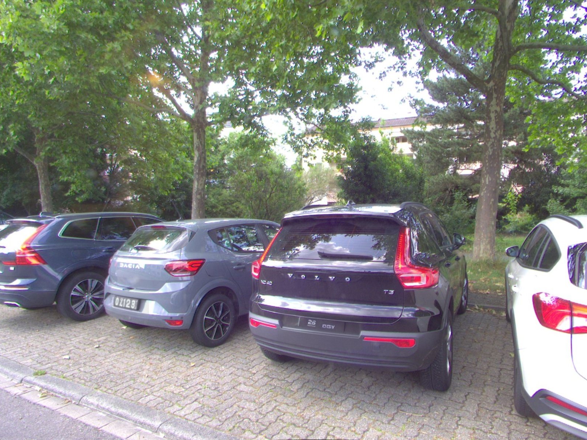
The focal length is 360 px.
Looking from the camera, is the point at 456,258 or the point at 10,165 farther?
the point at 10,165

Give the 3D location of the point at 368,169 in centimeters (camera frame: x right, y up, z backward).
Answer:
(309, 198, -1462)

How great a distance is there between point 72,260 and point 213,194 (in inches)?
1192

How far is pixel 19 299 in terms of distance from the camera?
5.22 metres

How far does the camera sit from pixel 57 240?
18.3 ft

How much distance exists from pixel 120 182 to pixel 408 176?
2043 cm

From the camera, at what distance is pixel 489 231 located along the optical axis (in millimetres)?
8213

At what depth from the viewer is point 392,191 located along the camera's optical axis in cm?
1561

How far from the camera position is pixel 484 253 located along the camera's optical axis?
8.23 meters

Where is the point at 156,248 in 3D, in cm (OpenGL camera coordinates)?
(-161, -33, -435)

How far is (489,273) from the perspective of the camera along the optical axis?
7.81 meters

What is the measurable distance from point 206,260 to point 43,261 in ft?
9.16

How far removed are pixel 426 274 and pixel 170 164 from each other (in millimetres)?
22998

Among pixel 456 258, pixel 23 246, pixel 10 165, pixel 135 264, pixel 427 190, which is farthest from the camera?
pixel 10 165

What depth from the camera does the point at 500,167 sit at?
8.11m

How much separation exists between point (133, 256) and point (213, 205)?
102 feet

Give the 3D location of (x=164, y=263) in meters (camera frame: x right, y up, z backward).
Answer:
(-1.44, -0.47, -4.11)

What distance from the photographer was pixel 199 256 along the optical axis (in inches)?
169

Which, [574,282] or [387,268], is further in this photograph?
[387,268]

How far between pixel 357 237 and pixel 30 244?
16.1ft

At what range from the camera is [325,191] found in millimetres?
30674

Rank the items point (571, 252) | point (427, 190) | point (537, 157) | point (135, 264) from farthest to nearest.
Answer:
point (537, 157) > point (427, 190) > point (135, 264) > point (571, 252)

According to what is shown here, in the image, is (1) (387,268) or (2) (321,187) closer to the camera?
(1) (387,268)
